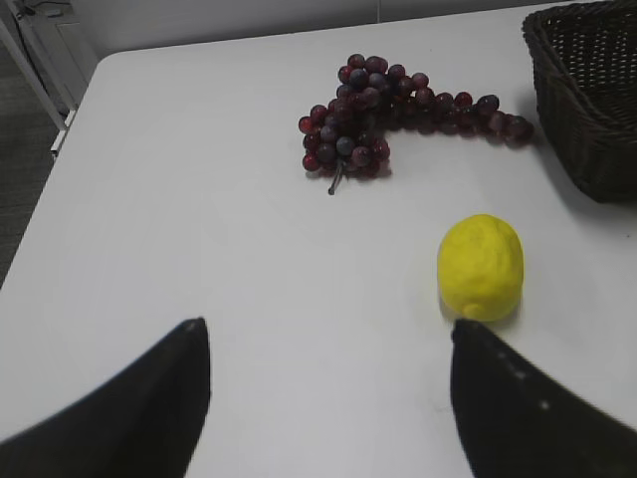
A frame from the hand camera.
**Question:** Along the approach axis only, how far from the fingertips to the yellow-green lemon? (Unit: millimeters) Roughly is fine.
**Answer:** about 204 mm

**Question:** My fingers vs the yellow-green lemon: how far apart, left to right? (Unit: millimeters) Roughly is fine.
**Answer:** 105 mm to the right

